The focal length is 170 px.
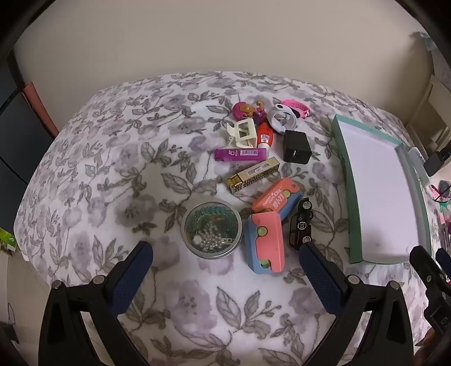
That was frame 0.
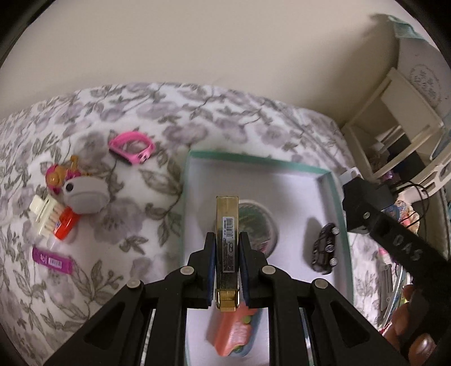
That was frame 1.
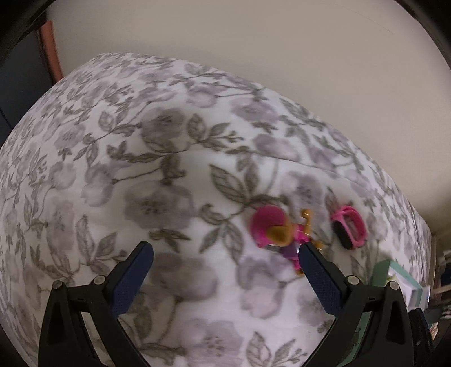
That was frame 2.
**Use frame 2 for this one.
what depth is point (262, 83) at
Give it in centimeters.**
29.0

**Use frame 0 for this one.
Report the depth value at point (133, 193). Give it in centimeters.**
25.1

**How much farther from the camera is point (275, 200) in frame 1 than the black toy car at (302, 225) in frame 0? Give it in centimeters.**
4.8

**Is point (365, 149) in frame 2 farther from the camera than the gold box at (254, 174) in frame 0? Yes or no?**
yes

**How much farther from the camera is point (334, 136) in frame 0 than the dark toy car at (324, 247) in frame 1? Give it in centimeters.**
9.9

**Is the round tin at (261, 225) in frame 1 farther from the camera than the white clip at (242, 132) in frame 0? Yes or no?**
no

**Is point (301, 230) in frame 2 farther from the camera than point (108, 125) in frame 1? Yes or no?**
no

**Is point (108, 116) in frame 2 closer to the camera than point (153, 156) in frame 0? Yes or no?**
yes

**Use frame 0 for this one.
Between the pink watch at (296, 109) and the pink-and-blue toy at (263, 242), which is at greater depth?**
pink watch

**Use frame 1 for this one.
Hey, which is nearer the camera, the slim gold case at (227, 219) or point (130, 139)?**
slim gold case at (227, 219)

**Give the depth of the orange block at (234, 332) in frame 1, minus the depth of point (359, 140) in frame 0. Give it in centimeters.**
-14.9

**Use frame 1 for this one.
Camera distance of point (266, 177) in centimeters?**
24.6

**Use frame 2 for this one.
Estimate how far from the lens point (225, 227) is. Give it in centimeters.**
16.8

